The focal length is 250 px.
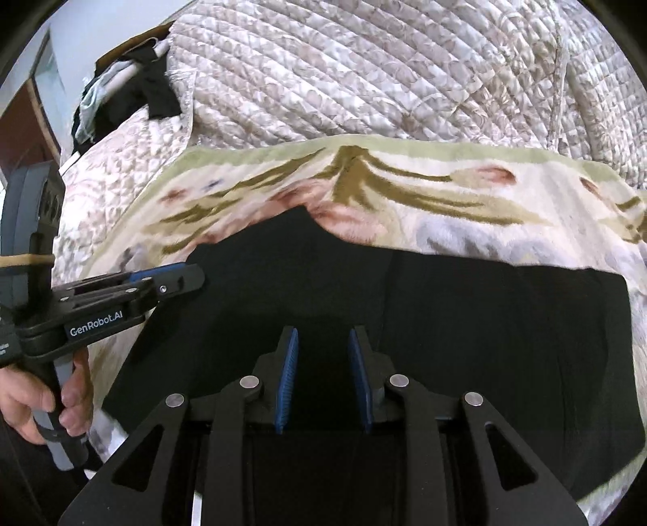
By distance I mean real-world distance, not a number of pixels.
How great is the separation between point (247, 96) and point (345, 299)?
0.475m

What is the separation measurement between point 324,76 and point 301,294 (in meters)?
0.413

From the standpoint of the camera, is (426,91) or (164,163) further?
(164,163)

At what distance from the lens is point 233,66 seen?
36.3cm

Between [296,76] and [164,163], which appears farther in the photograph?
[164,163]

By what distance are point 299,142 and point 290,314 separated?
0.371 m

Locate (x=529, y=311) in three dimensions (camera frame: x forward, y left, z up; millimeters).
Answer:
(122, -139, -27)

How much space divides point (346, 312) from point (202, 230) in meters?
0.233

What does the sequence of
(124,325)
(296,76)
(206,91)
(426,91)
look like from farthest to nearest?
(206,91) → (296,76) → (426,91) → (124,325)

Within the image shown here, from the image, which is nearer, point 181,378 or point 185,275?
point 181,378

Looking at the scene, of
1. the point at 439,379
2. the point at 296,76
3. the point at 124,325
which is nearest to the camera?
the point at 124,325

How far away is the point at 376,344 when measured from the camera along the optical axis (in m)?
0.143

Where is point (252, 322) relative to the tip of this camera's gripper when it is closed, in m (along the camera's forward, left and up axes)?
(0.032, 0.048, 0.002)

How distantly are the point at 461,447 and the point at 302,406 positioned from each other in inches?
3.60

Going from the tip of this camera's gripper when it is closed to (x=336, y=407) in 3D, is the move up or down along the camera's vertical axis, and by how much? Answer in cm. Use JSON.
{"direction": "down", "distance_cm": 3.7}

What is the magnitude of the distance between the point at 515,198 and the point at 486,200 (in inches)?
1.75

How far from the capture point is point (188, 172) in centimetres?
42.2

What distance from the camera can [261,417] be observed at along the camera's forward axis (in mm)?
66

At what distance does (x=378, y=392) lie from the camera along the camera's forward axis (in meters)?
0.074

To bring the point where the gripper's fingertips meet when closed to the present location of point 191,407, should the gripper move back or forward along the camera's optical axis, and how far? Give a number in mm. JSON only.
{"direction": "back", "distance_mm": 63}

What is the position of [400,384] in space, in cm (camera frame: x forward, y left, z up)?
(7.5, -2.7, -3.8)

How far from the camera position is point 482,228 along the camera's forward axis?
0.198 metres

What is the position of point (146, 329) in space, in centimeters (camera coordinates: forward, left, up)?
(17.0, 14.9, -4.9)

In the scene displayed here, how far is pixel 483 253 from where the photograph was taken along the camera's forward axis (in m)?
0.181

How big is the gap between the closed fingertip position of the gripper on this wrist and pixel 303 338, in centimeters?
2.5

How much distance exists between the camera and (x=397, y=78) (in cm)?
31.6

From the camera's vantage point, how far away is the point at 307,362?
0.139 m
